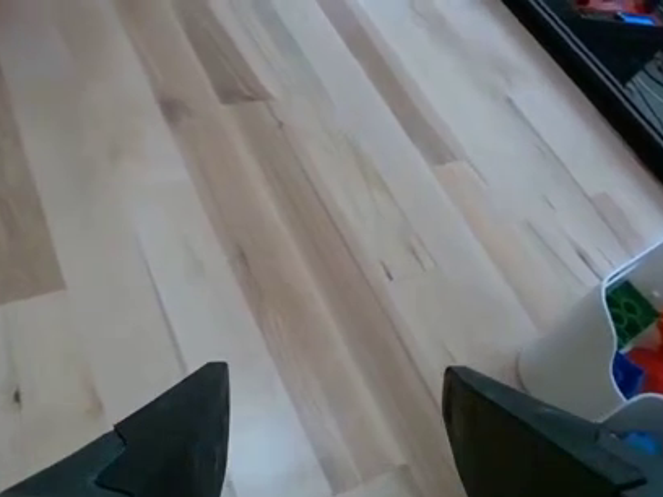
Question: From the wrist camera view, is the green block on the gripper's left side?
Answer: No.

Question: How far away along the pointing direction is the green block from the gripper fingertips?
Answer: ~8.4 in.

